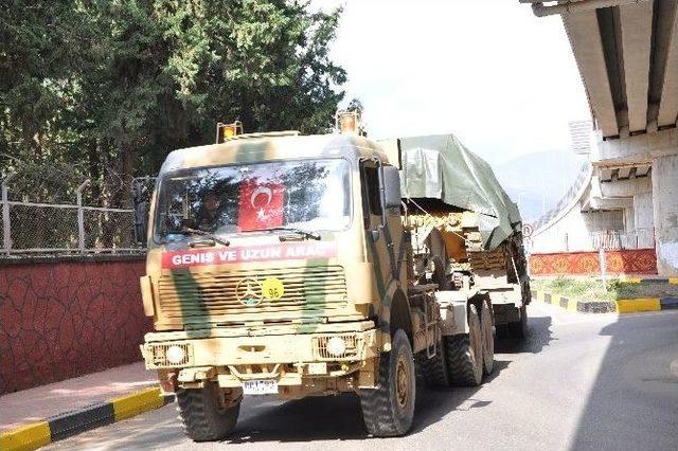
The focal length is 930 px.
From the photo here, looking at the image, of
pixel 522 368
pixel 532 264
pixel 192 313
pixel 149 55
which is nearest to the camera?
pixel 192 313

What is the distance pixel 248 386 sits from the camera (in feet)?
25.0

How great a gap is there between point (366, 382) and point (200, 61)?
15.7 meters

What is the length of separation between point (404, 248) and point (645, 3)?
9.45 metres

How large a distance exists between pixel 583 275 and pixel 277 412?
103ft

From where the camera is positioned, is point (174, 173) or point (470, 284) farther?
point (470, 284)

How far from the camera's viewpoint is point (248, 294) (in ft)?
25.1

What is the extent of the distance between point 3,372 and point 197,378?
4.80m

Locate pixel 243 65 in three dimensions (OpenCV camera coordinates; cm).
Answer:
(-230, -385, 2238)

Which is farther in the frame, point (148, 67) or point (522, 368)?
point (148, 67)

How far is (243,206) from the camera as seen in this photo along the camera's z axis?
25.9 feet

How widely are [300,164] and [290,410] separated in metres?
3.22

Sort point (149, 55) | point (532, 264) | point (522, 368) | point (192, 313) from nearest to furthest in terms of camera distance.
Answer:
point (192, 313)
point (522, 368)
point (149, 55)
point (532, 264)

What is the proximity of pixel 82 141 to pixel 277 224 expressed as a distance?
20.6 meters

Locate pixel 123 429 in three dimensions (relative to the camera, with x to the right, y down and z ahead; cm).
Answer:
(-220, 208, 952)

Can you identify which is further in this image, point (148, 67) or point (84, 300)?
point (148, 67)

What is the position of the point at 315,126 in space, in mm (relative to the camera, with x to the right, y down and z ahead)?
(-691, -2870, 27016)

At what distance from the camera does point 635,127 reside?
32969 mm

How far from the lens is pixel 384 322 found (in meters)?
7.80

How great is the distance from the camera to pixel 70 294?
12984 mm

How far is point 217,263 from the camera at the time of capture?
25.2 feet

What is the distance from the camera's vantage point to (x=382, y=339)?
304 inches

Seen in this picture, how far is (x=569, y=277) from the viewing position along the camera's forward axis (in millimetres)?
36625
